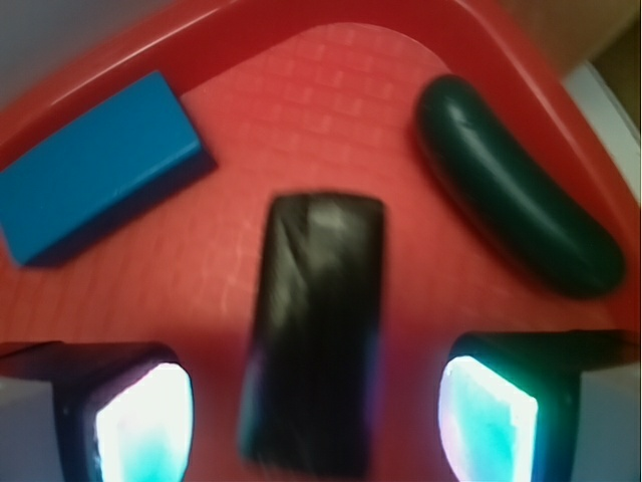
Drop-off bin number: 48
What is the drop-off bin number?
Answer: The drop-off bin number is 48.
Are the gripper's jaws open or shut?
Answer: The gripper's jaws are open.
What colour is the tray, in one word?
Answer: Red
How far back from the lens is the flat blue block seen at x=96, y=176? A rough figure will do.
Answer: 88 mm
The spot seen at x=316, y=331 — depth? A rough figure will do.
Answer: 56 mm
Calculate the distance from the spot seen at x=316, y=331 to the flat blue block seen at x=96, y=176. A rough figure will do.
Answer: 76 mm
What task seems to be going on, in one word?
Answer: Picking
